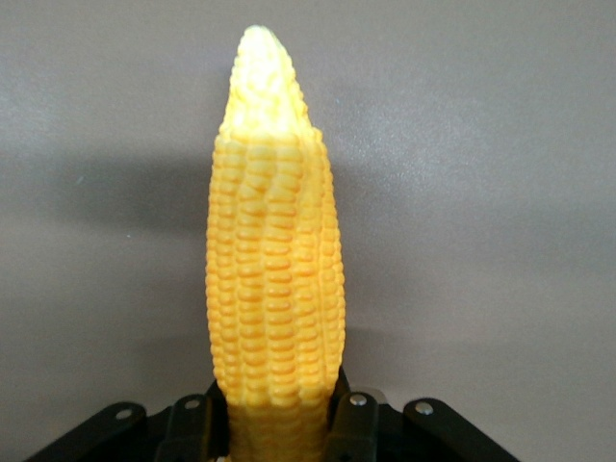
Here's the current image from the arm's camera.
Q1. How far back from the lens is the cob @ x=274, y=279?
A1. 10.5 cm

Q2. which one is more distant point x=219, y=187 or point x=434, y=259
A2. point x=434, y=259

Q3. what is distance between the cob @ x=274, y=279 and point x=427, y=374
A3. 10.4 cm

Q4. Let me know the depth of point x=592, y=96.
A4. 14.9 cm

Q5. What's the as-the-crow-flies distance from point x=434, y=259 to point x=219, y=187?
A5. 9.9 cm

